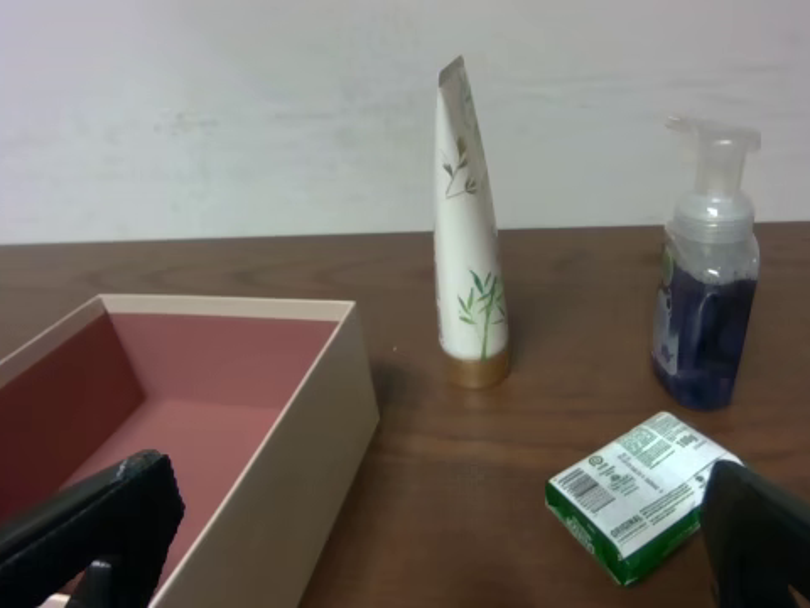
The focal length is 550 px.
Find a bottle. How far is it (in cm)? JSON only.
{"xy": [712, 247], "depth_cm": 30.1}
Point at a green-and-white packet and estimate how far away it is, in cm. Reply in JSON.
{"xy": [626, 495], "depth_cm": 26.0}
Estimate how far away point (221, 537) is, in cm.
19.4
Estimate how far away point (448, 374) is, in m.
0.395
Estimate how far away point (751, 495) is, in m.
0.081
